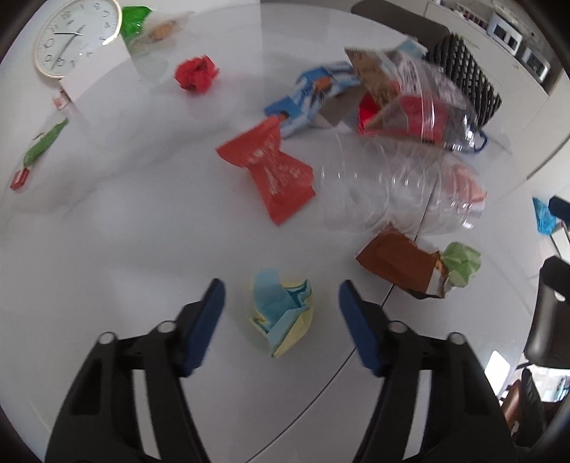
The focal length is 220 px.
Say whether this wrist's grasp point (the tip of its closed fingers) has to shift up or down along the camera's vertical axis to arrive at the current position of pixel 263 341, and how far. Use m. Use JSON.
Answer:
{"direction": "down", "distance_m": 0.036}

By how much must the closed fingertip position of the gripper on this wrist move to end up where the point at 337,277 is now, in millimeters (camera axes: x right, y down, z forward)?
(38, -4, 14)

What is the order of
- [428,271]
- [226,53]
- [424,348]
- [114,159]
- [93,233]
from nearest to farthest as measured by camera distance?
[424,348] → [428,271] → [93,233] → [114,159] → [226,53]

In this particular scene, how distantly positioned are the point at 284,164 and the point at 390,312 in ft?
0.43

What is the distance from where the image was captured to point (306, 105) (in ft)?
0.59

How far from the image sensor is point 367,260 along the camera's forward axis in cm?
14.0

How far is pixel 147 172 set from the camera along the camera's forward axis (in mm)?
178

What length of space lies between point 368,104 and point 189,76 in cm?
20.1

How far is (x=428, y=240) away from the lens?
153 millimetres

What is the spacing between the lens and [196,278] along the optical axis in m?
0.14

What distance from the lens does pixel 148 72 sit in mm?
264

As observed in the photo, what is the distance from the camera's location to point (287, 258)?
150 millimetres

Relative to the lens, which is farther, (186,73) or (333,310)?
(186,73)

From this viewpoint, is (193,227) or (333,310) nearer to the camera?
(333,310)

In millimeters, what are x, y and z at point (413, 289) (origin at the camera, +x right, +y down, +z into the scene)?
(83, 36, 118)

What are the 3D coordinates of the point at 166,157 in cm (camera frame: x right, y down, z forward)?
(-11.0, -7.2, 18.3)

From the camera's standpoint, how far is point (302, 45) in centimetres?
27.2

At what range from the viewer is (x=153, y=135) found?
19.6cm

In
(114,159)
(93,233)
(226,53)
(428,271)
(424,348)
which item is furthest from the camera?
(226,53)

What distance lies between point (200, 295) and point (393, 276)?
0.13 m

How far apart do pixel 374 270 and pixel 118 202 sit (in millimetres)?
227

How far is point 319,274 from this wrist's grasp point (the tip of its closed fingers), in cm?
3.0

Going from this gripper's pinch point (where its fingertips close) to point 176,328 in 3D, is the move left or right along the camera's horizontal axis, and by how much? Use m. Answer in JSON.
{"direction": "left", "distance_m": 0.039}

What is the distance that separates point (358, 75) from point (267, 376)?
0.24 meters

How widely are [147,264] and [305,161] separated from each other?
0.505 feet

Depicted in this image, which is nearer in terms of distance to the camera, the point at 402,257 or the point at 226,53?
the point at 402,257

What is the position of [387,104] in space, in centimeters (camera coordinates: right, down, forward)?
(7.7, -9.3, 12.7)
